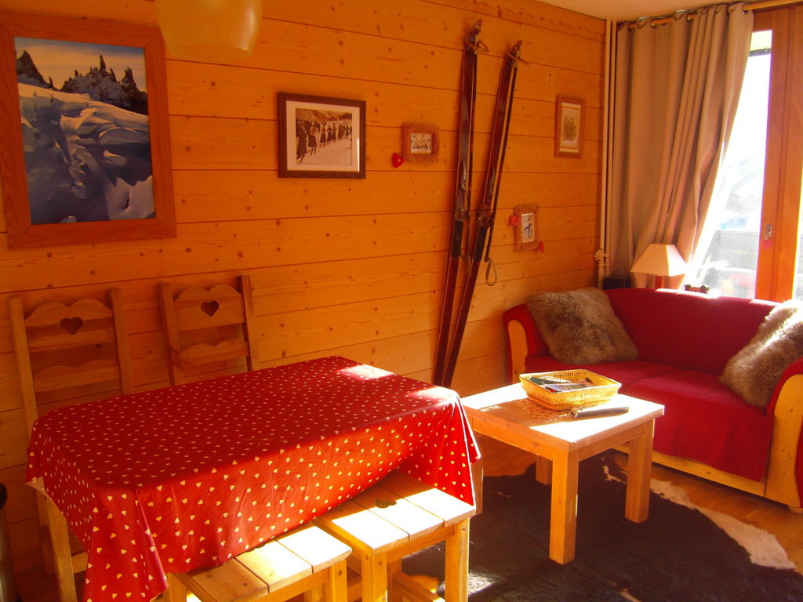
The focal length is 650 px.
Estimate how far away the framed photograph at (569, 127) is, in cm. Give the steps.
Edges: (570, 98), (568, 156)
Actual size ≈ 34.5 cm
Size in the image = √((570 - 568)² + (156 - 98)²) = 58 px
Depth = focal length · actual size / size in the image = 650 · 34.5 / 58 = 386.6 cm
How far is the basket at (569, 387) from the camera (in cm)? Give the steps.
Edges: (525, 392), (620, 385)
Actual size ≈ 39.0 cm
Size in the image = √((620 - 525)² + (392 - 385)²) = 95 px
Depth = focal length · actual size / size in the image = 650 · 39.0 / 95 = 266.8 cm
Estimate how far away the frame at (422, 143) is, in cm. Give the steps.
Edges: (401, 143), (439, 143)
Actual size ≈ 18.9 cm
Size in the image = 439 - 401 = 38 px
Depth = focal length · actual size / size in the image = 650 · 18.9 / 38 = 323.3 cm
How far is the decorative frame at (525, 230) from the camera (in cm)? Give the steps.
Edges: (523, 204), (526, 249)
Actual size ≈ 25.8 cm
Size in the image = √((526 - 523)² + (249 - 204)²) = 45 px
Depth = focal length · actual size / size in the image = 650 · 25.8 / 45 = 372.7 cm
